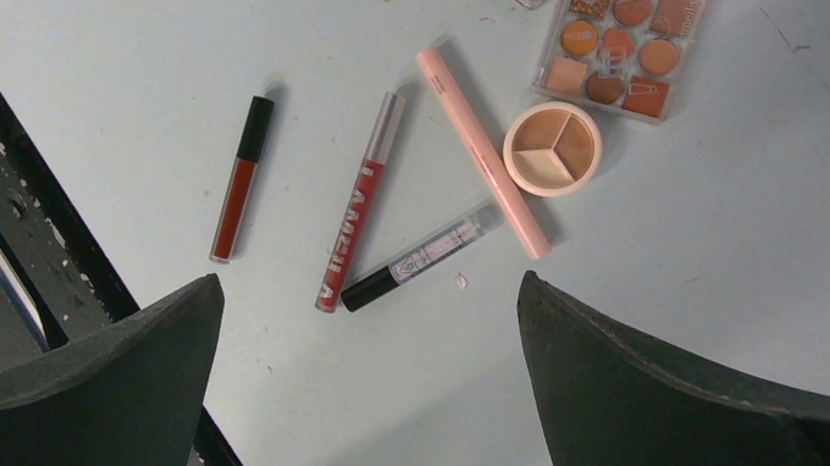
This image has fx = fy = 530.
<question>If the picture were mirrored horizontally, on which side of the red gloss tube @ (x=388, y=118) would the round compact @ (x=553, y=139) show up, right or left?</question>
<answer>Left.</answer>
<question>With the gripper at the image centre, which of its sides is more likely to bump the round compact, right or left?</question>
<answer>Right.</answer>
